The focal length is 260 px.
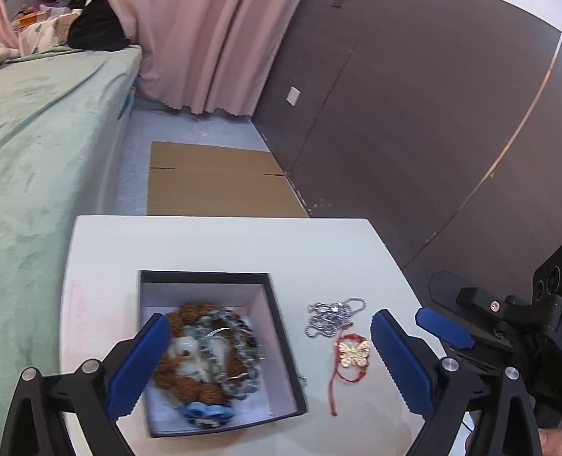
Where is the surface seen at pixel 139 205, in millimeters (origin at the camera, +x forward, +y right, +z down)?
(834, -519, -87)

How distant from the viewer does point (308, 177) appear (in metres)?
1.17

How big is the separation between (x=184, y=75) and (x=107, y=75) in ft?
2.62

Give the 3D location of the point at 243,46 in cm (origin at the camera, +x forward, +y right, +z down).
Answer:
(119.5, -20.4, -106.6)

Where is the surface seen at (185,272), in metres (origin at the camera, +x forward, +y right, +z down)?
(0.180, -0.072, 0.033)

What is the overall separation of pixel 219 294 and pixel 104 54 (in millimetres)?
1160

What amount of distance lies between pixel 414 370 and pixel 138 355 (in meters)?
0.10

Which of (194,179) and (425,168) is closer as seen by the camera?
(425,168)

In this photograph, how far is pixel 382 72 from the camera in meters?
0.75

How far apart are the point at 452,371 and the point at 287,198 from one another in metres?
1.15

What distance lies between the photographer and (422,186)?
0.67 metres

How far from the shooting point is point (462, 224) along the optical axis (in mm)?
561

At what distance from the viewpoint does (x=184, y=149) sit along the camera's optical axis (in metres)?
1.18

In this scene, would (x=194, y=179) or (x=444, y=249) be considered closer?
(x=444, y=249)

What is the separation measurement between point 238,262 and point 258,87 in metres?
1.52

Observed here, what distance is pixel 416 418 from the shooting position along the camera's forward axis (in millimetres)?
200

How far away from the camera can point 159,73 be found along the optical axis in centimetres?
118.1

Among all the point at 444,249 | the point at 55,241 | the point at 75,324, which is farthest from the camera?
the point at 444,249

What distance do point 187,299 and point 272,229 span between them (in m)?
0.16

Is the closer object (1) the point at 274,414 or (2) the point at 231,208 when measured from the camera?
(1) the point at 274,414

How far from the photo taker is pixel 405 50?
645mm

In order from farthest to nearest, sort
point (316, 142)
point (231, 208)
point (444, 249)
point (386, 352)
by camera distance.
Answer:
point (316, 142) > point (231, 208) > point (444, 249) > point (386, 352)

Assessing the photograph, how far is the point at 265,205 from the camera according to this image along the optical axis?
109.5 centimetres
